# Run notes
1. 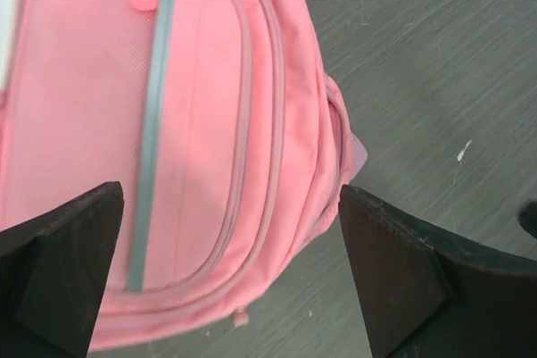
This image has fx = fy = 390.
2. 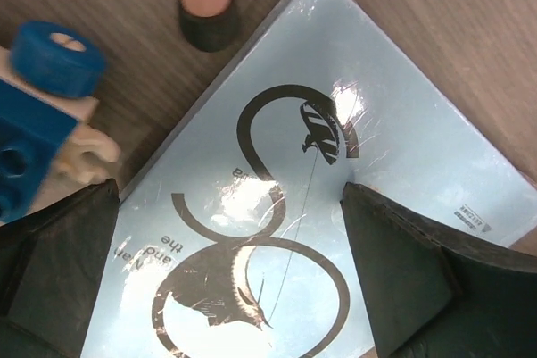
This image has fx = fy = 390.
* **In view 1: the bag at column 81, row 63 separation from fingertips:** 6.0in
